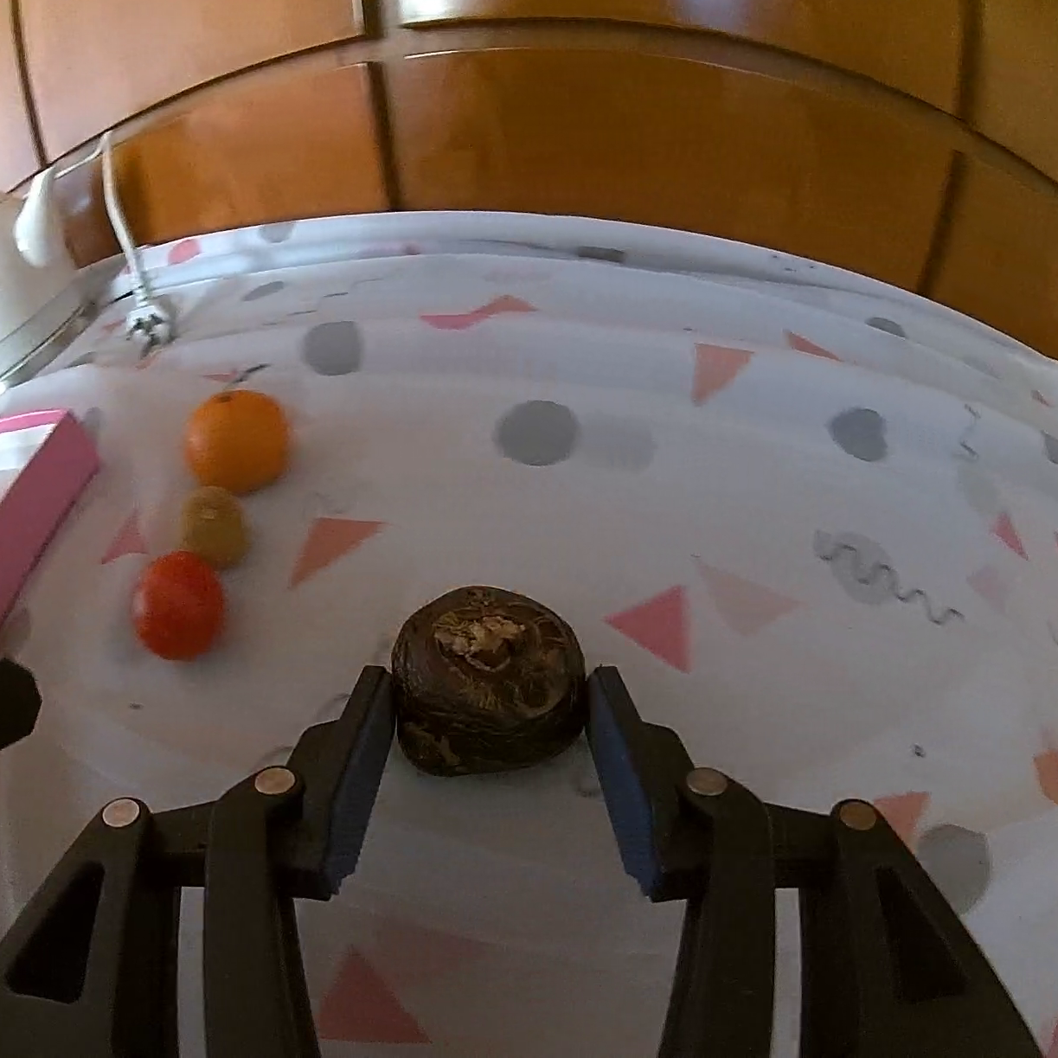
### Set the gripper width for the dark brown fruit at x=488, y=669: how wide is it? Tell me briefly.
Looks like 0.041 m.

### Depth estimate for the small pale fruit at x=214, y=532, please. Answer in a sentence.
The depth is 0.145 m.

